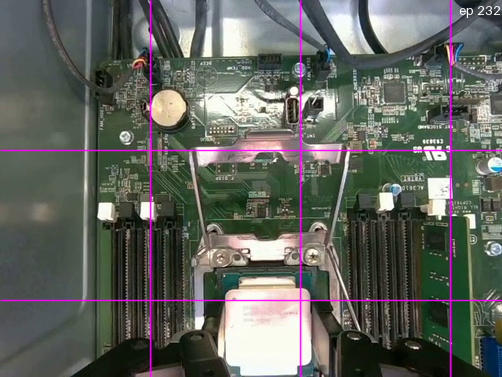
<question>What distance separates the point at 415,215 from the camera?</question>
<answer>157 mm</answer>
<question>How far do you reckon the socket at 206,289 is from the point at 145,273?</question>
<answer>33 mm</answer>
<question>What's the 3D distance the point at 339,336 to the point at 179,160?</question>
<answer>113 mm</answer>
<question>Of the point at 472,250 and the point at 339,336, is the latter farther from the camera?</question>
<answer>no</answer>
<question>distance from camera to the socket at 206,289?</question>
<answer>160 mm</answer>
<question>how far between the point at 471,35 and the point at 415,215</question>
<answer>117 mm</answer>
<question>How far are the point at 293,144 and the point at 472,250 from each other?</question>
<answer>111 mm</answer>
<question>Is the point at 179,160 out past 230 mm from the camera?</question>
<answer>no</answer>
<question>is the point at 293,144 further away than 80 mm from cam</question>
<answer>yes</answer>
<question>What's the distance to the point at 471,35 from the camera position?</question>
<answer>182 mm</answer>
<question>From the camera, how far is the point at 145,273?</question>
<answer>162 mm</answer>
